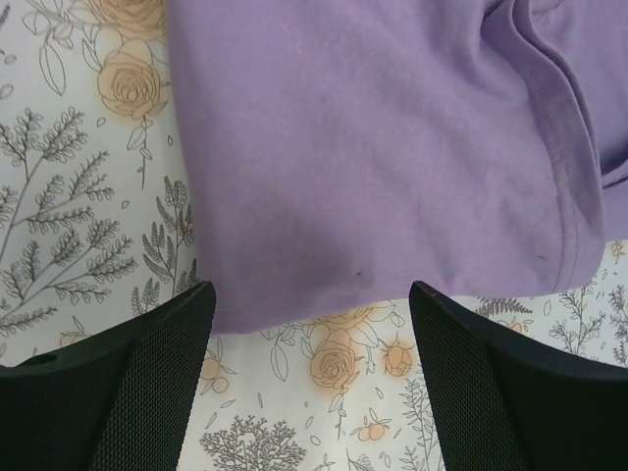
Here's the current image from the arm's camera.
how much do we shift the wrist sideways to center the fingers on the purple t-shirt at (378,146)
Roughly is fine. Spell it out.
right: three centimetres

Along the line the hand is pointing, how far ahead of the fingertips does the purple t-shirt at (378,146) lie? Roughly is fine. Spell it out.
eight centimetres

